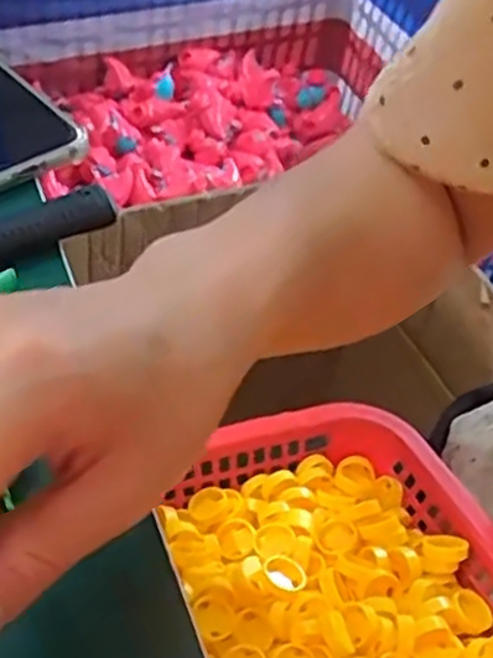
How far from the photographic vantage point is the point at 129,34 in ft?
4.431

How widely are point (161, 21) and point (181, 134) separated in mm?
238

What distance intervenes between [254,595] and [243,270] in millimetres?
169

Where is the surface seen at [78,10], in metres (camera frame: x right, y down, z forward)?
(-0.255, -0.471, 1.275)

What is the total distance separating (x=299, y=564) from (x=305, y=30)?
4.220 feet

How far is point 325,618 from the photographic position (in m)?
0.338

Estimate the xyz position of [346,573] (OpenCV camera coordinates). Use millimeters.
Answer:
(45, 110, 367)

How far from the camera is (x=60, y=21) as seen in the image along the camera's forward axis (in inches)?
49.89

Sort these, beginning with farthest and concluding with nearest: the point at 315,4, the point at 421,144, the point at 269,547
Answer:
1. the point at 315,4
2. the point at 269,547
3. the point at 421,144

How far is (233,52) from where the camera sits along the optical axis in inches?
56.36

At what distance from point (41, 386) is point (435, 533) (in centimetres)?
27.6

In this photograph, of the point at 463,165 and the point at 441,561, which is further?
the point at 441,561

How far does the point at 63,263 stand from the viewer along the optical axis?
1.244ft

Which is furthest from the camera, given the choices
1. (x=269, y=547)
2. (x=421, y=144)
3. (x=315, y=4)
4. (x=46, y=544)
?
(x=315, y=4)

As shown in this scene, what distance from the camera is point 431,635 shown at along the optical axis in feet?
1.133

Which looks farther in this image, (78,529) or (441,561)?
(441,561)

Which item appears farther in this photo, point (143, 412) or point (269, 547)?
point (269, 547)

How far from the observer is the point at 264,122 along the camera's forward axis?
1.301 metres

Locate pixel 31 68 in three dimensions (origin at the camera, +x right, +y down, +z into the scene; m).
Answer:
(-0.335, -0.398, 1.295)

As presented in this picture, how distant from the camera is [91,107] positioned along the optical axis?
133.1 cm

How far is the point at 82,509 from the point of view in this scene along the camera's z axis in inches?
7.44

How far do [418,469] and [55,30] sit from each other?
1.073 meters

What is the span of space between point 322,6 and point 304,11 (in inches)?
1.47
